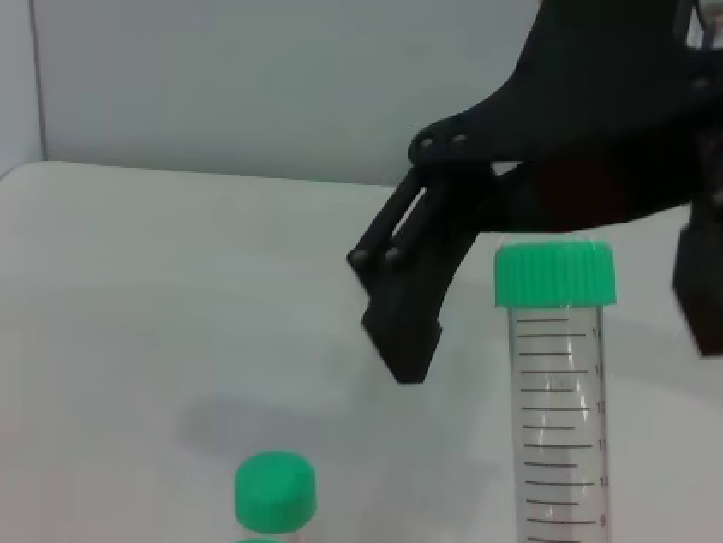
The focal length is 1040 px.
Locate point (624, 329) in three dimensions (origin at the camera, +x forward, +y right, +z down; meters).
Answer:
(0.585, 0.144, 0.032)

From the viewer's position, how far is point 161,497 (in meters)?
0.43

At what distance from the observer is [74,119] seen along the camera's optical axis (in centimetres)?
76.1

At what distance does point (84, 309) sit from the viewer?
0.57 metres

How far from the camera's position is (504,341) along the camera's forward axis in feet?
1.86

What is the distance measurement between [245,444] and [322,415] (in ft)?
0.14

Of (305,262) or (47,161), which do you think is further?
(47,161)

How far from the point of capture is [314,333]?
56.1 cm

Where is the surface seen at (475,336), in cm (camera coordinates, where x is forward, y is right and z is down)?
(57.1, 6.2, 3.5)

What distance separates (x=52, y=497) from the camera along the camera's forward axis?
0.43 metres

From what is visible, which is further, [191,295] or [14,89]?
[14,89]

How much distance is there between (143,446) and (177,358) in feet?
0.24

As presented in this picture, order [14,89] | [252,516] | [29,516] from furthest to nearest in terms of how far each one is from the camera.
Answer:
[14,89] → [29,516] → [252,516]

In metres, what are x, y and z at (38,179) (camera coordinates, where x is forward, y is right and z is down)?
(0.729, -0.228, -0.066)

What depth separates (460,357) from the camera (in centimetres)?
55.0

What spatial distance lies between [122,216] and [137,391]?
0.21m

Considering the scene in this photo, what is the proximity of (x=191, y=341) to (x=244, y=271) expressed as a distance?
88mm

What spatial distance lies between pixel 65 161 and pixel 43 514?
395mm

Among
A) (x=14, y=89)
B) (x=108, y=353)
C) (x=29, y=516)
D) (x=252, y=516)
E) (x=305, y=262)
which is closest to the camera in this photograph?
(x=252, y=516)

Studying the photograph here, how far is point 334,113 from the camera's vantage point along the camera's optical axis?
740 millimetres

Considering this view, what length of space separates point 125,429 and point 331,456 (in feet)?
0.31

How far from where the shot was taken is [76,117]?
29.95 inches
